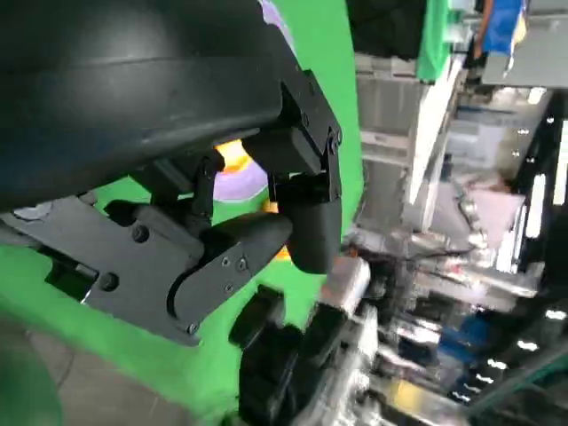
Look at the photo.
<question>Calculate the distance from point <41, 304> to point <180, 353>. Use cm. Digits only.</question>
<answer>18.2</answer>
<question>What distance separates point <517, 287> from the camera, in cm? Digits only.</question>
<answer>289.0</answer>
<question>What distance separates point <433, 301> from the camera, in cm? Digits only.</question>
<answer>355.5</answer>
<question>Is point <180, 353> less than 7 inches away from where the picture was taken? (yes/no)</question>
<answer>No.</answer>
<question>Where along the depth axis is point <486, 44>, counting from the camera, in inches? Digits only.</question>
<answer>39.4</answer>
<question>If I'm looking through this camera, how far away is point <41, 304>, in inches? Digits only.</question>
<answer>9.1</answer>
